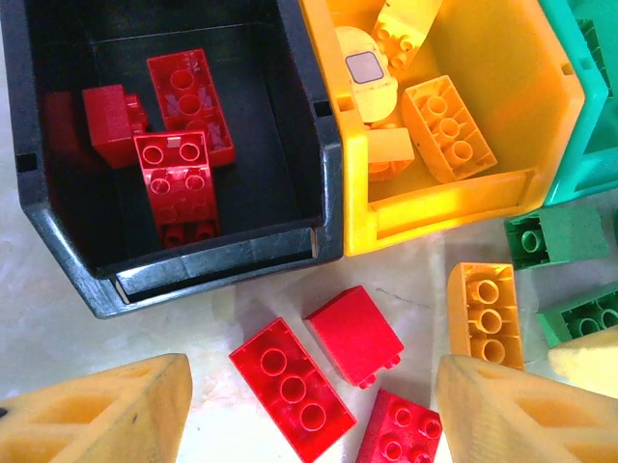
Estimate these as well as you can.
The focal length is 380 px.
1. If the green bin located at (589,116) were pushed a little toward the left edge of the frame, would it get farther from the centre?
no
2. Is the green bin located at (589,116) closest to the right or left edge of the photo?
right
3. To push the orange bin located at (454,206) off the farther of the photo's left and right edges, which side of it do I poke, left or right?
right
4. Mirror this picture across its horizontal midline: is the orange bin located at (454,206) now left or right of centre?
right
